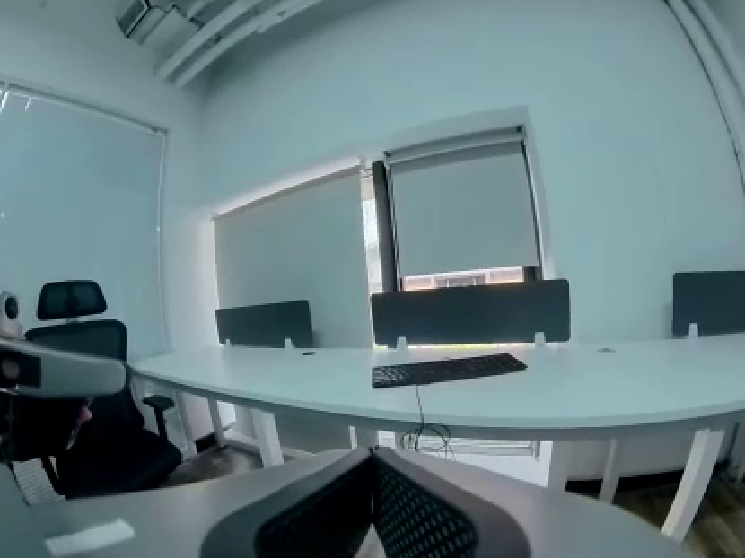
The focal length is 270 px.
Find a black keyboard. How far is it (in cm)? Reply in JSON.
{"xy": [498, 365], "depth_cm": 73.7}
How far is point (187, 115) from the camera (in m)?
1.500
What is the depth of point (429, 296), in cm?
107.4
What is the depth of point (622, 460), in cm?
88.1
